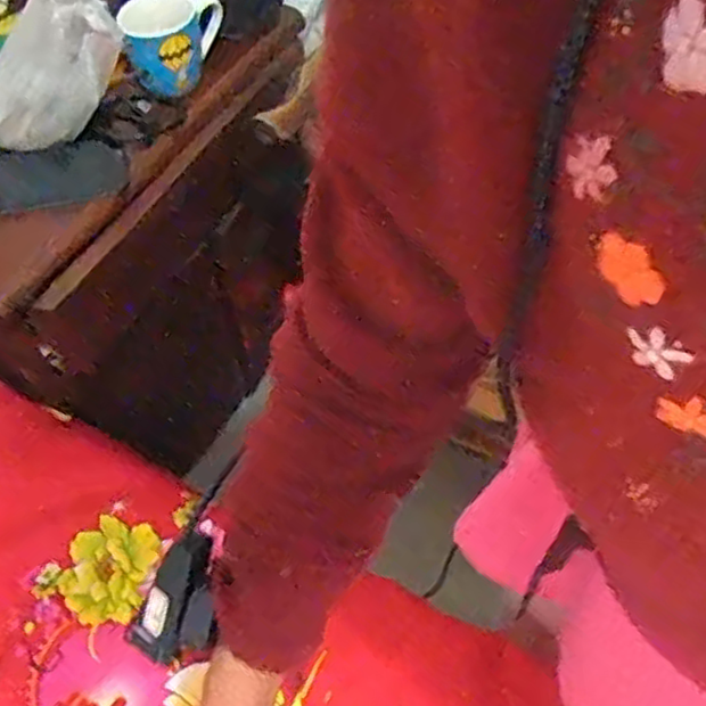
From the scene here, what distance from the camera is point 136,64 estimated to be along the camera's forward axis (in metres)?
0.93

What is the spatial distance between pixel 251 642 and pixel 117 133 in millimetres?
709

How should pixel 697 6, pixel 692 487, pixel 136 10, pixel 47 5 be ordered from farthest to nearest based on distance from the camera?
1. pixel 136 10
2. pixel 47 5
3. pixel 692 487
4. pixel 697 6

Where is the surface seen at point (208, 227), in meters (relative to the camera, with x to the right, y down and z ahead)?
(-0.189, -0.163, 1.012)

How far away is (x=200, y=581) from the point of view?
0.42 metres

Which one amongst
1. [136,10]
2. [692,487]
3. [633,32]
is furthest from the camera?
[136,10]

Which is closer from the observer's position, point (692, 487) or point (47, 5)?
point (692, 487)

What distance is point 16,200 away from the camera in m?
0.85

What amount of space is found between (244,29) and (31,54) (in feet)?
0.97

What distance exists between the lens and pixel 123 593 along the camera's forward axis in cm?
73.5

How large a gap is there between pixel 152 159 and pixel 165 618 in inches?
25.18

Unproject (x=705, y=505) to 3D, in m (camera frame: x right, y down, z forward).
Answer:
(0.101, 0.044, 0.234)

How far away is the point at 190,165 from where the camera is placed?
94.7 cm

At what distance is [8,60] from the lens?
0.82 m

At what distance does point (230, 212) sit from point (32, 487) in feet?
1.42

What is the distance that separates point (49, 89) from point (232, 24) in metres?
0.27

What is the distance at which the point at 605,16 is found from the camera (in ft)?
0.59

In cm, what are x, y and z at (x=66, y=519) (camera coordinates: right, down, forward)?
(-30.9, 17.9, 82.1)

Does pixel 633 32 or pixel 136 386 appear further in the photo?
pixel 136 386

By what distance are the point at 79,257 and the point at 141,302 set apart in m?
0.14

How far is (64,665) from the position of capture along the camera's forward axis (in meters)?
0.69

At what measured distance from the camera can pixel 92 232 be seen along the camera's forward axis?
2.812 ft
